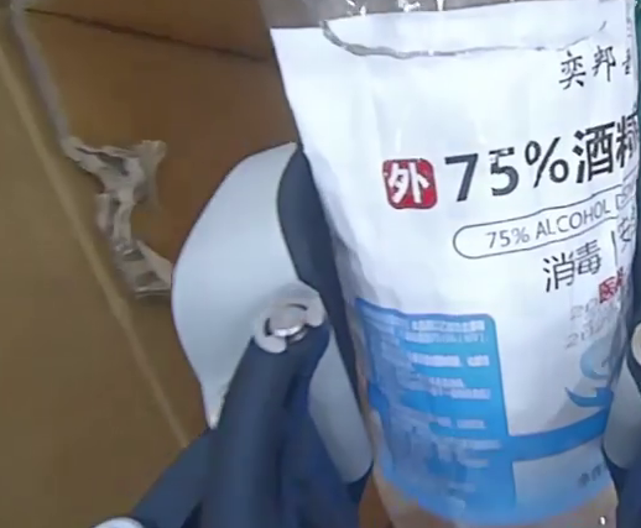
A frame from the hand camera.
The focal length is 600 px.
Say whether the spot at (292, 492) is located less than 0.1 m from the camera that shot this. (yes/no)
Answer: Yes
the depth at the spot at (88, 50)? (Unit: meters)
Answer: Close to 0.209 m.
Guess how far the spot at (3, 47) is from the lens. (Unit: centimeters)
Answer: The spot at (3, 47) sits about 19.6 cm away.
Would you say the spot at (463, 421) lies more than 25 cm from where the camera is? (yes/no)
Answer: No
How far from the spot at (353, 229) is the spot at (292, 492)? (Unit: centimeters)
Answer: Looks like 4.2 cm.
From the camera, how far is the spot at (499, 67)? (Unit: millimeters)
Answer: It's about 79 mm away.
